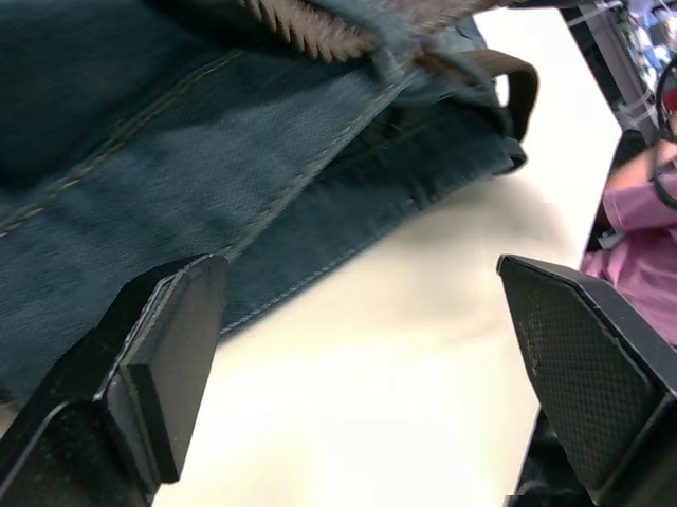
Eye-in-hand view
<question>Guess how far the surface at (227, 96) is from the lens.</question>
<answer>121 millimetres</answer>
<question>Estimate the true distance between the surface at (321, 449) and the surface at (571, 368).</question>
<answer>122 millimetres</answer>
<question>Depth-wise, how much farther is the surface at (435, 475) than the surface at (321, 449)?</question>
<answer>33 millimetres</answer>
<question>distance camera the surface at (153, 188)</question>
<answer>112 millimetres</answer>
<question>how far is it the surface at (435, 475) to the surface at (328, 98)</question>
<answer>180 millimetres</answer>
